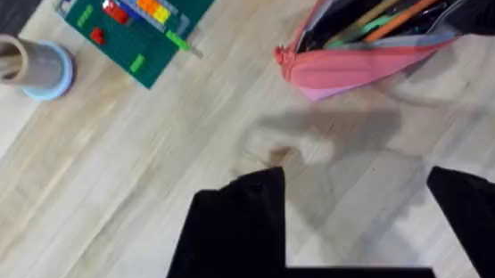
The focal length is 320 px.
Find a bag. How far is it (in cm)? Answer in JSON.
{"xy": [356, 65], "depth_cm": 33.8}
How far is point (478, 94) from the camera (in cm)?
39.3
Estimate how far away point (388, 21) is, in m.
0.364
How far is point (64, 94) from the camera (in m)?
0.454
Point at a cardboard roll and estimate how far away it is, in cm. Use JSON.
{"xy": [31, 65], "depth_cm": 39.3}
